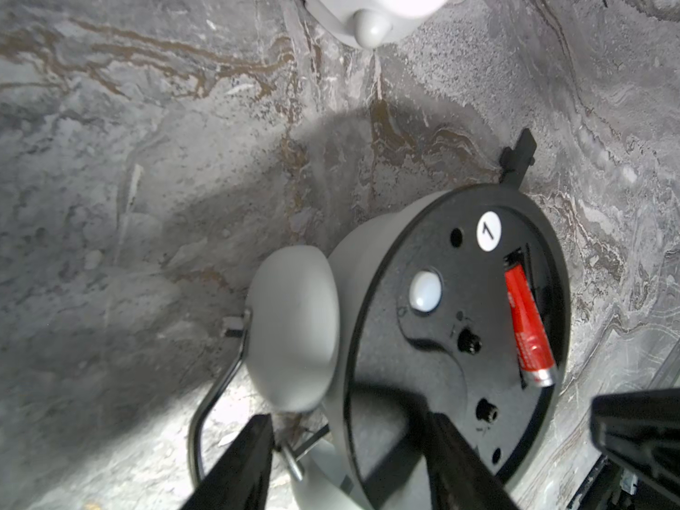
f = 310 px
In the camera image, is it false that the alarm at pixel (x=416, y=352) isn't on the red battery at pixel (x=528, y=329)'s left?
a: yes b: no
a
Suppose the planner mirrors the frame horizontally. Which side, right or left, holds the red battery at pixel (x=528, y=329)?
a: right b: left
b
